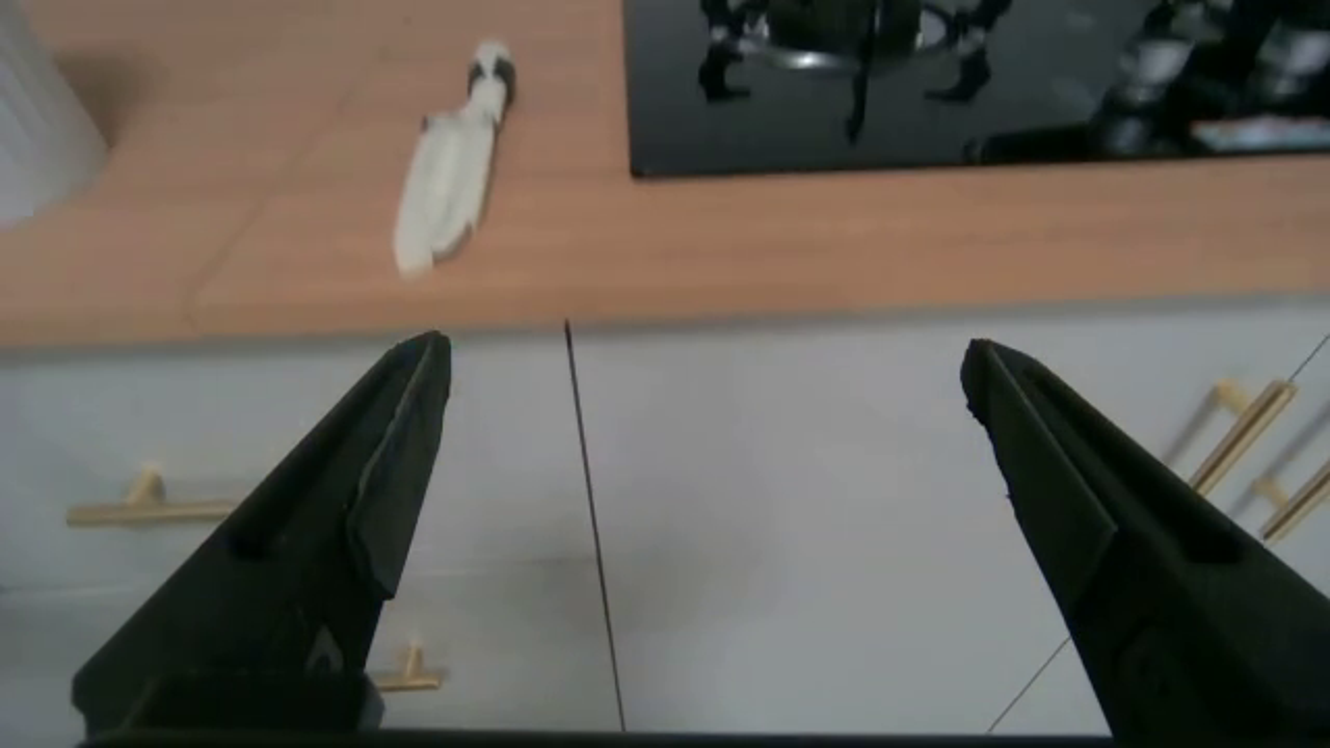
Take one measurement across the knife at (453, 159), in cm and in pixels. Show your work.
Physical span ~ 3.7 cm
Opposite edges: (414, 149), (491, 169)
Span in the image = sqrt((491 - 414)**2 + (169 - 149)**2) = 80 px
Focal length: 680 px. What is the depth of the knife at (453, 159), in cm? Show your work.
Depth = focal length * physical span / span in the image = 680 * 3.7 / 80 = 31.4 cm
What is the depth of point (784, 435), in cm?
36.6
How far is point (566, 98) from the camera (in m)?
0.409
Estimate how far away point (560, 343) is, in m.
0.308
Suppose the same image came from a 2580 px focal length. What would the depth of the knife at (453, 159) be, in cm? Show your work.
Depth = focal length * physical span / span in the image = 2580 * 3.7 / 80 = 119.3 cm
